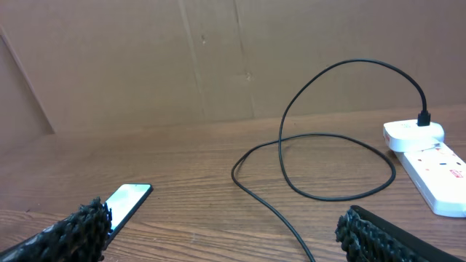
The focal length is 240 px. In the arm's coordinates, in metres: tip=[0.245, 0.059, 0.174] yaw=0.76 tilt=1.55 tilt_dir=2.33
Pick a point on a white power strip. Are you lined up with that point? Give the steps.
White power strip: at (434, 167)
Going straight down, the gripper lands: below the image
Error right in the image ≈ 0.247 m
Error up in the image ≈ 0.194 m
Image right, in the arm's axes = (cos(yaw), sin(yaw)) = (cos(0.76), sin(0.76)) = (0.725, 0.689)
Image up, in the arm's axes = (-sin(yaw), cos(yaw)) = (-0.689, 0.725)
Move = error right × image right + error up × image up = 0.247 × (0.725, 0.689) + 0.194 × (-0.689, 0.725) = (0.045, 0.311) m
New position = tip + move = (0.245, 0.059) + (0.045, 0.311) = (0.290, 0.370) m
Distance to move = √(0.045² + 0.311²) = 0.314 m
Lined up (within 0.02 m)? 0.314 ≥ 0.02, so no
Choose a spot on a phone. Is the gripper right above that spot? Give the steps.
Phone: at (125, 200)
Going straight down, the gripper lands: below the image
Error right in the image ≈ -0.233 m
Error up in the image ≈ 0.256 m
Image right, in the arm's axes = (cos(yaw), sin(yaw)) = (cos(0.76), sin(0.76)) = (0.725, 0.689)
Image up, in the arm's axes = (-sin(yaw), cos(yaw)) = (-0.689, 0.725)
Move = error right × image right + error up × image up = -0.233 × (0.725, 0.689) + 0.256 × (-0.689, 0.725) = (-0.345, 0.025) m
New position = tip + move = (0.245, 0.059) + (-0.345, 0.025) = (-0.100, 0.084) m
Distance to move = √((-0.345)² + 0.025²) = 0.346 m
Lined up (within 0.02 m)? 0.346 ≥ 0.02, so no
